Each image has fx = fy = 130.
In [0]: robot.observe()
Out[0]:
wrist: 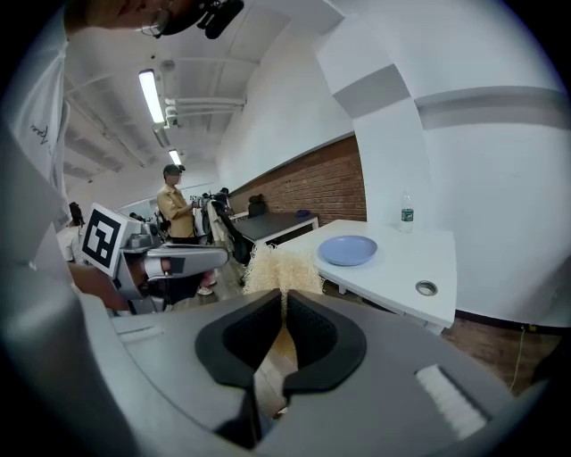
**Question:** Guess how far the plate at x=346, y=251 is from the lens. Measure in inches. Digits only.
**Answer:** 22.4

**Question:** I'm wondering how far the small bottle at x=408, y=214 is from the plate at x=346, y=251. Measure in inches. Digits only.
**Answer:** 14.6

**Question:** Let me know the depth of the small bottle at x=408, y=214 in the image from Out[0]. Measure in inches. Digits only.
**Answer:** 20.9

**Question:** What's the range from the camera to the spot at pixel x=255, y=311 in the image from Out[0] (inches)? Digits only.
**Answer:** 2.8

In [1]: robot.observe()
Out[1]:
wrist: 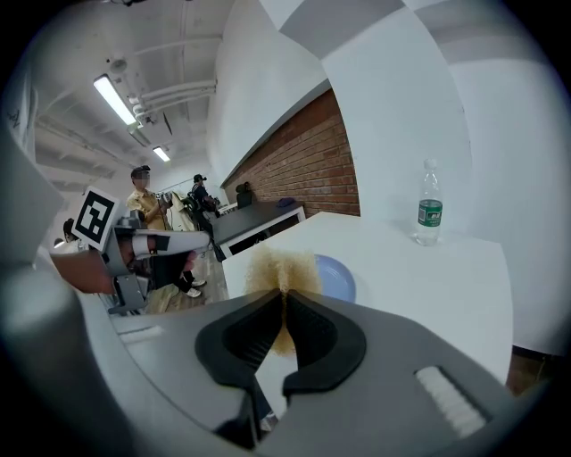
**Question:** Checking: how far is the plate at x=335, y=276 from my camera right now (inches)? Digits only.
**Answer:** 11.1

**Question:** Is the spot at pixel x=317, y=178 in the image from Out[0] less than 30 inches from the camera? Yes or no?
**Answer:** no

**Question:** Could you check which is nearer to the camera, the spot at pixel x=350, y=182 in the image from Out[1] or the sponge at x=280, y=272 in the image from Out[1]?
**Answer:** sponge at x=280, y=272 in the image from Out[1]

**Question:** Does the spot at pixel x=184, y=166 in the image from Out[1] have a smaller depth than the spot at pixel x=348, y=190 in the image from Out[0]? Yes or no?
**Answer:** no

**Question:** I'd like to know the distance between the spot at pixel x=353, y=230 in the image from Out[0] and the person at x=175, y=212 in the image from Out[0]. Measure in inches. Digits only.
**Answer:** 66.0

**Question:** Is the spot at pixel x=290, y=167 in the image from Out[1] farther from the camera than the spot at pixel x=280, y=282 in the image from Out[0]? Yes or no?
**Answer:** yes

